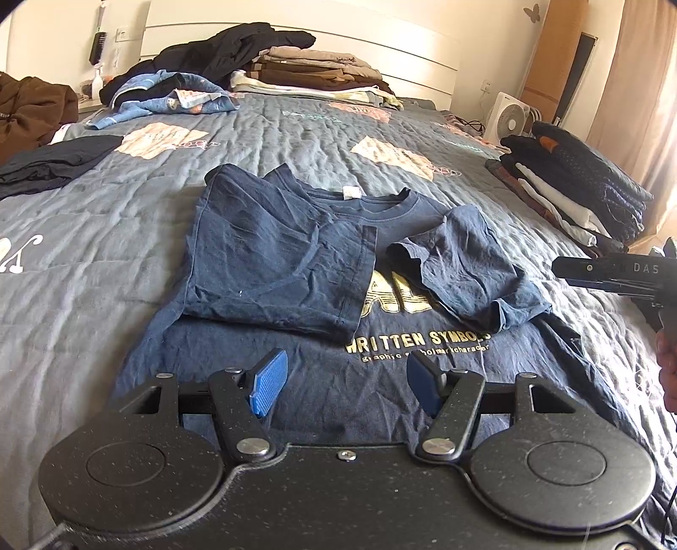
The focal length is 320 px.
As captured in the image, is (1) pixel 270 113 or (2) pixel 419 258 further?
(1) pixel 270 113

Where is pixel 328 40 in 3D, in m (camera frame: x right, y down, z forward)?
(-0.085, -1.184, 1.244)

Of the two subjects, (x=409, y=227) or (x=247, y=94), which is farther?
(x=247, y=94)

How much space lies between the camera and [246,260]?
0.28m

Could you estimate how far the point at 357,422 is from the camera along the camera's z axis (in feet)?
0.65

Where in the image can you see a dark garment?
(55, 165)

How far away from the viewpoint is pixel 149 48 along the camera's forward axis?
39.59 inches

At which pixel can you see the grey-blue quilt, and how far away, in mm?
(106,254), 250 mm

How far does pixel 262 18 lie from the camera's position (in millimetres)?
1091

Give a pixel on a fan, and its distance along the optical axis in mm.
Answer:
(508, 119), 1479 mm

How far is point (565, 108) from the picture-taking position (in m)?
1.38

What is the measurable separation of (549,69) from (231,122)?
1921 millimetres

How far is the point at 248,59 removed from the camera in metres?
0.92

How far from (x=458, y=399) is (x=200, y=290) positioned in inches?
8.46

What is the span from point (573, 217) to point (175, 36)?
175.2 cm

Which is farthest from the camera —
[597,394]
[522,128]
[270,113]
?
[522,128]

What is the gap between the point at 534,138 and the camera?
713mm

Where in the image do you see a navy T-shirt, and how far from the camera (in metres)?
[372,364], 0.239 metres

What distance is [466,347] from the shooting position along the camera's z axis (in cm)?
27.4

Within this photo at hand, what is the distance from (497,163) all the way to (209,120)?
0.80 metres

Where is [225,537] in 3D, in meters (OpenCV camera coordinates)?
(-0.020, 0.043, 0.036)
